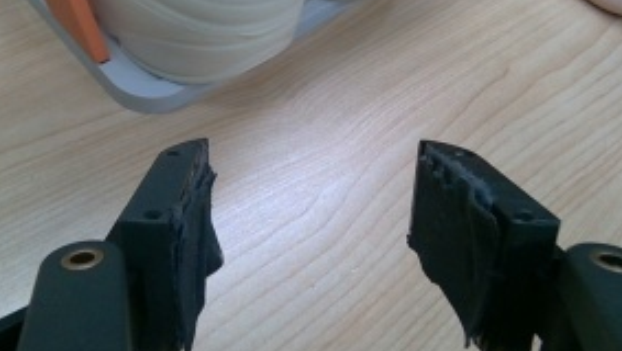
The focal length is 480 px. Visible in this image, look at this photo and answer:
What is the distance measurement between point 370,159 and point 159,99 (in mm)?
103

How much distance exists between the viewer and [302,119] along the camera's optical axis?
0.235m

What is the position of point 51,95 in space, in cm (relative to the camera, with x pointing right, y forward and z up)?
(-11.5, 20.1, 3.6)

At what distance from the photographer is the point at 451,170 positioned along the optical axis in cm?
9.5

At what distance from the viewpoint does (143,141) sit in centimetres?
20.4

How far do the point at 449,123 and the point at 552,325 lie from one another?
0.194 m

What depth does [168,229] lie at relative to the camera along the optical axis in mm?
73

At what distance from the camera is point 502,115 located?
0.904ft

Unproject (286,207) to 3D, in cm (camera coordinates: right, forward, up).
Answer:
(-1.1, 21.0, -1.4)

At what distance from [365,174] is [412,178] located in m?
0.024

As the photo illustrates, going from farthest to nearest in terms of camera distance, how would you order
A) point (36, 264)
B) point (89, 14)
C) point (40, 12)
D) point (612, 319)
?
point (40, 12) → point (89, 14) → point (36, 264) → point (612, 319)

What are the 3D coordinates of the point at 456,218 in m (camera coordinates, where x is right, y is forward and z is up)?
(0.027, 0.092, -0.008)

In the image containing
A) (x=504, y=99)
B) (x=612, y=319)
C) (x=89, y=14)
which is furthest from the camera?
(x=504, y=99)

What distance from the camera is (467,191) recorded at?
0.089 metres

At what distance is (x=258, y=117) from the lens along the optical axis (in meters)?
0.228

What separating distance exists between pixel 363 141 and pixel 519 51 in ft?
0.453

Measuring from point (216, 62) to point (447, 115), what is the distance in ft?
0.433

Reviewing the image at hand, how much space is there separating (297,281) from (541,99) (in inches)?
7.53

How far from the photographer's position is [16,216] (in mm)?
173

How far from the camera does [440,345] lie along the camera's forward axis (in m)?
0.201

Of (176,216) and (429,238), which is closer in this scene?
(176,216)

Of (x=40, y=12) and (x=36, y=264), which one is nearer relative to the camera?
(x=36, y=264)

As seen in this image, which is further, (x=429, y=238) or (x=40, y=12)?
(x=40, y=12)
